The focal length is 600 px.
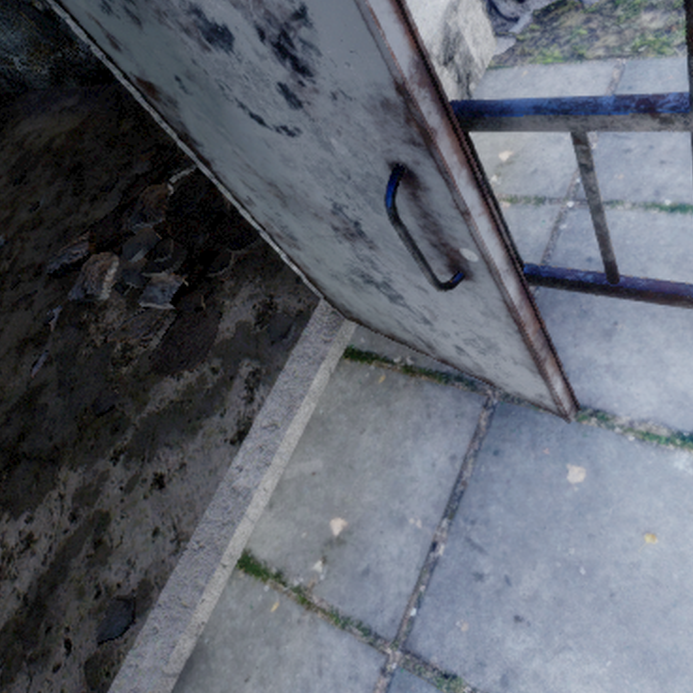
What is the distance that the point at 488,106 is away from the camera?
1.68 meters

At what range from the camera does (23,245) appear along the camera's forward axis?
483cm

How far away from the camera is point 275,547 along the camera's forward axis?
260 cm

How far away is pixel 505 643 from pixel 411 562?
42 centimetres

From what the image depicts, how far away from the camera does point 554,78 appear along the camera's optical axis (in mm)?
3160

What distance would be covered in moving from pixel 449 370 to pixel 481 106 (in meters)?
1.21

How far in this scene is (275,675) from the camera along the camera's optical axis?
2.35 meters

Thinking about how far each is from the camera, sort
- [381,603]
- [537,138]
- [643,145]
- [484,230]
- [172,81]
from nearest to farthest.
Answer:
[484,230]
[172,81]
[381,603]
[643,145]
[537,138]

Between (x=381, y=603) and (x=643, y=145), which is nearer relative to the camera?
(x=381, y=603)

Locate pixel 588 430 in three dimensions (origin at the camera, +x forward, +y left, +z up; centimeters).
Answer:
(220, -90, -30)

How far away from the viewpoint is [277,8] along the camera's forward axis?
3.39ft

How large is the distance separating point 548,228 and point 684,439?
1.11 meters

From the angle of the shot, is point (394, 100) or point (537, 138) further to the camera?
point (537, 138)

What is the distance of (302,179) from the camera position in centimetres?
168

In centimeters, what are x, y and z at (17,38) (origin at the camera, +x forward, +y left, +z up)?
(580, 318, 301)

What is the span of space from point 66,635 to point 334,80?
2.63m

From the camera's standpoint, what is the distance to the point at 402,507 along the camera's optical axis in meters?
2.41

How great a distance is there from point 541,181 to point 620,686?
2084 millimetres

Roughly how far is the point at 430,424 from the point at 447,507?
0.35 meters

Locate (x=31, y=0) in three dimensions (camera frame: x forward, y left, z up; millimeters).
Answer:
(5106, 2704, 2990)

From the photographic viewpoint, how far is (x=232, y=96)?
4.84ft

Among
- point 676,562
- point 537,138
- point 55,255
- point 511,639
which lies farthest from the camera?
point 55,255

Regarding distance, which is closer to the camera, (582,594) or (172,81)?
(172,81)
